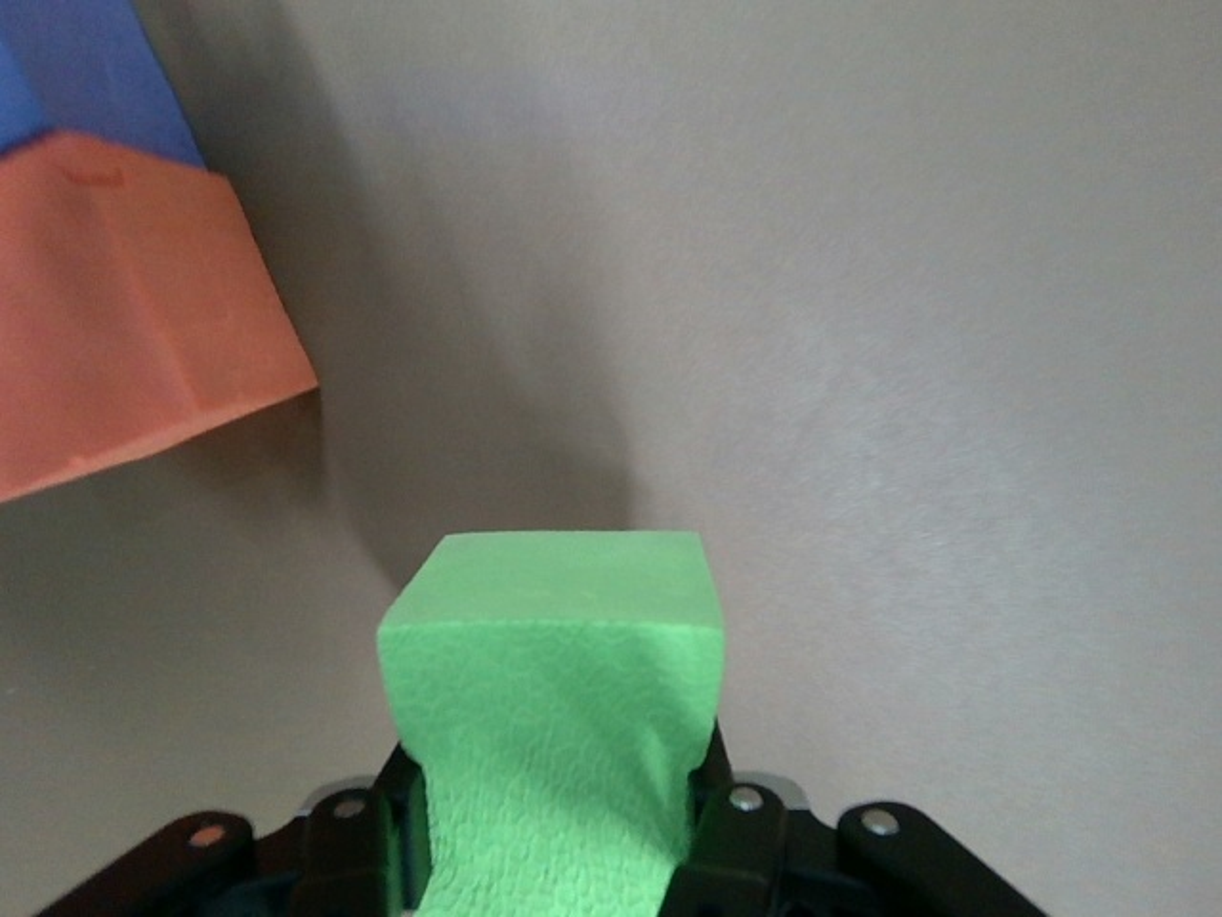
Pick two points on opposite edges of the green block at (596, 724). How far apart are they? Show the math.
Actual size ≈ 5.4 cm
Edges: (396, 724), (713, 724)
Size in pixels = 713 − 396 = 317 px
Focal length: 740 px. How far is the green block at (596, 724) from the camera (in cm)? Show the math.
Distance = focal length × actual size / size in pixels = 740 × 5.4 / 317 = 12.6 cm
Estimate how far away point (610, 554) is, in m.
0.162
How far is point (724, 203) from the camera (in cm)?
19.9
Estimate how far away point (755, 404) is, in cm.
21.0
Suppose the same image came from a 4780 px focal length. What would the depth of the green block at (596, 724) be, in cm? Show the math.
Distance = focal length × actual size / size in pixels = 4780 × 5.4 / 317 = 81.4 cm
